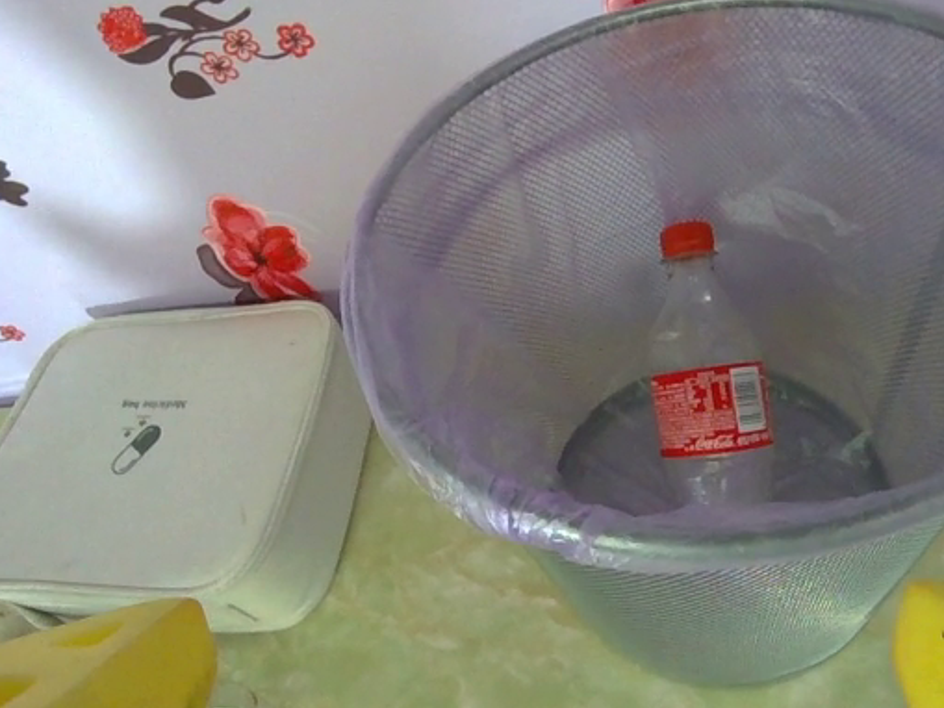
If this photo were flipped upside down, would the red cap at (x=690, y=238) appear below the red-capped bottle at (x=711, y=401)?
yes
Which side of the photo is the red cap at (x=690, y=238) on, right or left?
right
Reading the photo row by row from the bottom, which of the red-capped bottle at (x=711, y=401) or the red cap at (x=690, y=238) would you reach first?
the red-capped bottle
